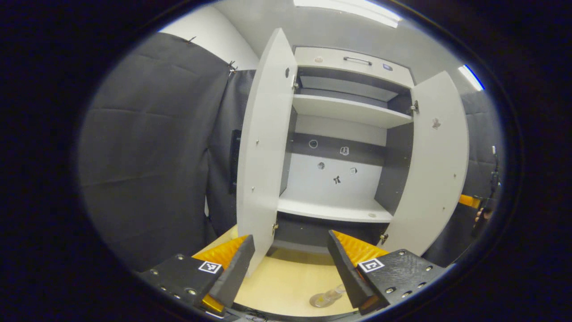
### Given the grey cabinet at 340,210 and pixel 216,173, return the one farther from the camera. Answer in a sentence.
In terms of distance to the camera, between the grey cabinet at 340,210 and pixel 216,173 the larger belongs to pixel 216,173.

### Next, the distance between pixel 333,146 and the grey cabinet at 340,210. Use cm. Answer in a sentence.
The direct distance between pixel 333,146 and the grey cabinet at 340,210 works out to 36.6 cm.

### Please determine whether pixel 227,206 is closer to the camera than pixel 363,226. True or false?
False

